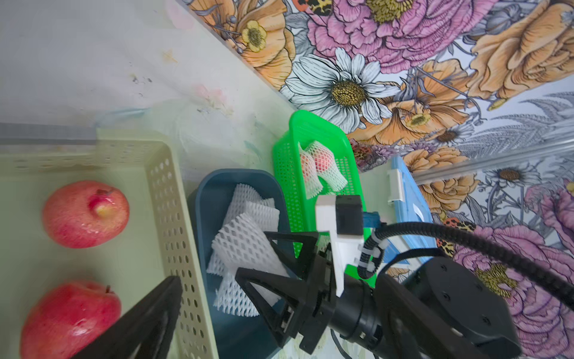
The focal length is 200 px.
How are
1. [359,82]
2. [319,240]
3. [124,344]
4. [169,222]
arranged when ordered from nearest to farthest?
[124,344], [169,222], [319,240], [359,82]

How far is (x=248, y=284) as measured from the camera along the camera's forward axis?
0.213 metres

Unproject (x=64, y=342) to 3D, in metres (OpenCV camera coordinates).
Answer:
(-0.167, 0.122, 0.156)

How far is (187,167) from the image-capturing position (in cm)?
32.0

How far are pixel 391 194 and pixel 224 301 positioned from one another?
447mm

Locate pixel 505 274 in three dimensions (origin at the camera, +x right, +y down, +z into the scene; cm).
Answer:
(69.7, 29.3, 62.3)

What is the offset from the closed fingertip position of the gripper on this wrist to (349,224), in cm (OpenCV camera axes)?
(6.5, -0.5, 9.8)

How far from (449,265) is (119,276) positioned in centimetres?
33.8

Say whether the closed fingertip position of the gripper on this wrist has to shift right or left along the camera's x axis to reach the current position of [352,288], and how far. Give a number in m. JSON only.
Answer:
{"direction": "right", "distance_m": 0.077}

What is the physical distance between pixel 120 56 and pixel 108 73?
0.119 feet

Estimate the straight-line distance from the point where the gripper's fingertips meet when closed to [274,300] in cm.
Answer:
14.3

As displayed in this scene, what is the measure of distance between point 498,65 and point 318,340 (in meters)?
0.666

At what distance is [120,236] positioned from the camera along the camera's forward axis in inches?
9.37

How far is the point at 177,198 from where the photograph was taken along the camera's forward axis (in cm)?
22.1

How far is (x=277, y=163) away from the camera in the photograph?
442 mm

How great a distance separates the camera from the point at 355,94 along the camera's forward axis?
0.575 meters

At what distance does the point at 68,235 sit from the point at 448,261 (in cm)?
34.5

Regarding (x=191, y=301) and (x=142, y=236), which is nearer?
(x=191, y=301)

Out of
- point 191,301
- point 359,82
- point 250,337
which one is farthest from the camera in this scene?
point 359,82

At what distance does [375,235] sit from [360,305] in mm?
71

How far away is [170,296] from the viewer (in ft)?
0.284

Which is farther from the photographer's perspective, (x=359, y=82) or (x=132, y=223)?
(x=359, y=82)

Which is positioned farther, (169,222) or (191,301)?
(169,222)

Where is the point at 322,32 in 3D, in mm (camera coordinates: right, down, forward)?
(93, -296, 448)

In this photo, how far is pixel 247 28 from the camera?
456mm

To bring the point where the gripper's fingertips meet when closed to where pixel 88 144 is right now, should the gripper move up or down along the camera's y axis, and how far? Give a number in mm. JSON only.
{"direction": "up", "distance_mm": 76}

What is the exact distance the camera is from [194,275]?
0.695 ft
